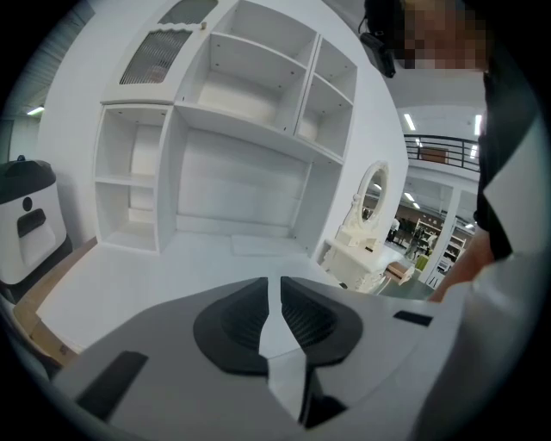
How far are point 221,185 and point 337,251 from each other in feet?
3.11

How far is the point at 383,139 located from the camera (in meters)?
0.98

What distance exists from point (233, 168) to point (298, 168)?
1.228 feet

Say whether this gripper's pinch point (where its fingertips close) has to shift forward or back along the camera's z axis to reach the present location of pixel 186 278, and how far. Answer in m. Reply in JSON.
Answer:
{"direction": "forward", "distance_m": 0.231}

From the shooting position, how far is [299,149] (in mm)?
525

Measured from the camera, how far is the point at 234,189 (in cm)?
64.9

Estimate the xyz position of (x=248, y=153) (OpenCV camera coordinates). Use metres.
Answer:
(-0.133, -0.330, 0.612)

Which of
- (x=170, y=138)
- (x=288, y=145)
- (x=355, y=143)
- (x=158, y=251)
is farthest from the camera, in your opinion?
(x=355, y=143)

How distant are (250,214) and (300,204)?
1.074 ft

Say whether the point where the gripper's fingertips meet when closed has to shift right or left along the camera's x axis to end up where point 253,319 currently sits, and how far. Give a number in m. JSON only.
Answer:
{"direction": "left", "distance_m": 0.024}

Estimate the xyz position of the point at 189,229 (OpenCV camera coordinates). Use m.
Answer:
(-0.439, 0.057, 0.603)

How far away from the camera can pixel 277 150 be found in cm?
64.9

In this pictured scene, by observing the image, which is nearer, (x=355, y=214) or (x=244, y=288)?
(x=244, y=288)

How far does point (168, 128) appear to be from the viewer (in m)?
0.28

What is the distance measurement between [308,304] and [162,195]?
51.7 centimetres

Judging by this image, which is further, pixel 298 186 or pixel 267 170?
pixel 298 186

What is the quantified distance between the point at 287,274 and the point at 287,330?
0.24m

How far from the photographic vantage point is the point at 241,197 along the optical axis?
2.223 feet

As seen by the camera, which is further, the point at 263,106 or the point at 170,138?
the point at 263,106

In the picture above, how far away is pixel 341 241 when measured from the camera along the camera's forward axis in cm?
105.0

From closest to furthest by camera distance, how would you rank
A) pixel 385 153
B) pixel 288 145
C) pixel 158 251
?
1. pixel 158 251
2. pixel 288 145
3. pixel 385 153

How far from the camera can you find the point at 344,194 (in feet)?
3.20

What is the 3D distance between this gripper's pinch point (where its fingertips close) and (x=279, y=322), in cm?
29.0

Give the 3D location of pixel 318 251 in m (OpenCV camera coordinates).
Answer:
(0.388, 0.285, 1.084)

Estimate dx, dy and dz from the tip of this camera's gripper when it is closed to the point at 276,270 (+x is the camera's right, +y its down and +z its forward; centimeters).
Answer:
(0.1, 16.3, 40.4)

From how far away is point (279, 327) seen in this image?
0.907 ft

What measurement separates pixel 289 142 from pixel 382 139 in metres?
1.26
